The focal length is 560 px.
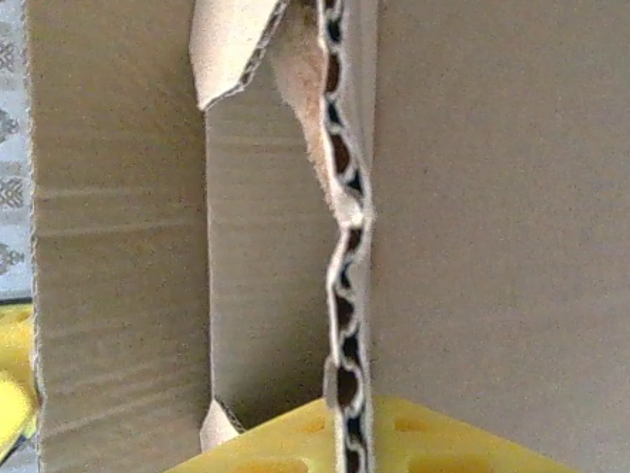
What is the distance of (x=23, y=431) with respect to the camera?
19.9cm

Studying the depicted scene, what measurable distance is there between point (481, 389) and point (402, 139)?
0.061 metres

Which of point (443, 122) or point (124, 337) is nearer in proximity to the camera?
point (443, 122)

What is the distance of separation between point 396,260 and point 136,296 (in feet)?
0.407

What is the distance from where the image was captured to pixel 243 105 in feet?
0.705

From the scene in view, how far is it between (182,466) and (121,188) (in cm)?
14.4

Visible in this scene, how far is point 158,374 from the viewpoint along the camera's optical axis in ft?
0.697

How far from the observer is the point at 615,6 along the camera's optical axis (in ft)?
0.455

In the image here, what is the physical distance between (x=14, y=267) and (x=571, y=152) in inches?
24.67

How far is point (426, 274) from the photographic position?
116 mm

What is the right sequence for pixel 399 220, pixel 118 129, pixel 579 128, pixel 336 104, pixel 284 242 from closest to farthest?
pixel 336 104 → pixel 399 220 → pixel 579 128 → pixel 118 129 → pixel 284 242

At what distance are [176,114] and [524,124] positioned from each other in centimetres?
12.9

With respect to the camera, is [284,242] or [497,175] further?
[284,242]

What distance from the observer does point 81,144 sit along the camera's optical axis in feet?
0.618

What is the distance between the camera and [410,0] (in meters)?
0.107

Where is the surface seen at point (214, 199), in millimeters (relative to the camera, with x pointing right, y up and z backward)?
(-38, 14, -215)

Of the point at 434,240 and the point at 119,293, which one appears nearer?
the point at 434,240

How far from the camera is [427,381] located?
4.67 inches

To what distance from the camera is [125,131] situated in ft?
0.643

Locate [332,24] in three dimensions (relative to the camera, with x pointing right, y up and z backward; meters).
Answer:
(0.002, 0.025, -0.065)

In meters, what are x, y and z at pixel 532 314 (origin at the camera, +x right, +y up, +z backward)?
(0.054, -0.019, -0.134)

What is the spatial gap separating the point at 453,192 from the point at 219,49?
0.091 m

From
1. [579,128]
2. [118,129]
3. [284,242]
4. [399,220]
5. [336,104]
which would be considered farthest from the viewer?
[284,242]
